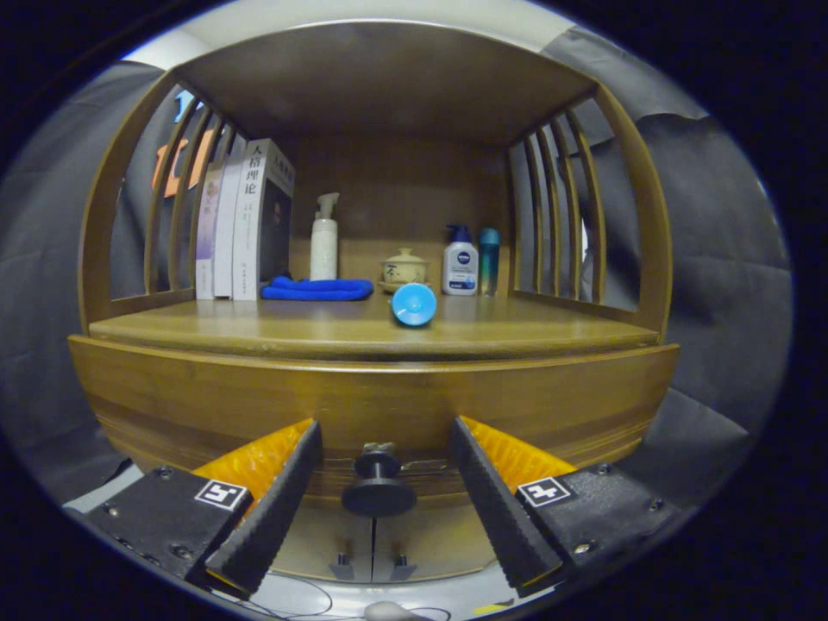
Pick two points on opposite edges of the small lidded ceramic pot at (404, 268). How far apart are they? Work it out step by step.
Actual size ≈ 7.2 cm
Opposite edges: (381, 275), (425, 262)
Apparent size = √((425 - 381)² + (275 - 262)²) = 46 px
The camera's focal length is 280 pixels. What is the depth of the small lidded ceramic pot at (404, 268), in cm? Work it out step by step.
Distance from the camera = focal length × actual size / apparent size = 280 × 7.2 / 46 = 43.8 cm
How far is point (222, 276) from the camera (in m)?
0.327
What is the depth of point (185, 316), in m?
0.211
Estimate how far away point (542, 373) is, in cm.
13.8
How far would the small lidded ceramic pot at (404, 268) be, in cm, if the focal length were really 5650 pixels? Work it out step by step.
Distance from the camera = focal length × actual size / apparent size = 5650 × 7.2 / 46 = 884.3 cm
